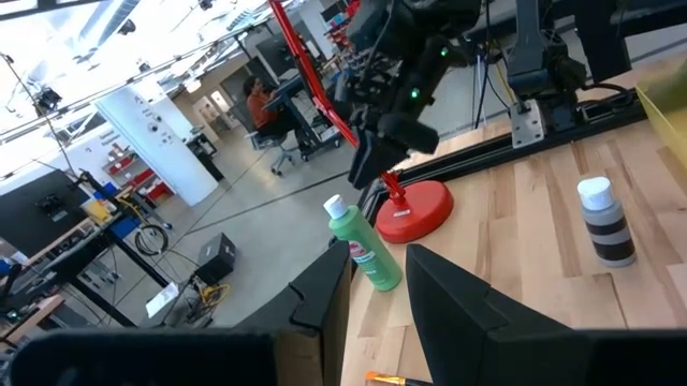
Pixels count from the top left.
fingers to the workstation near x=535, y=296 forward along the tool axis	0.226m
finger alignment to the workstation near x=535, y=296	Right by 0.198m and down by 0.180m
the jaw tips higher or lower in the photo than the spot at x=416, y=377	Higher
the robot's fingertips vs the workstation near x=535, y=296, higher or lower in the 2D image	Higher
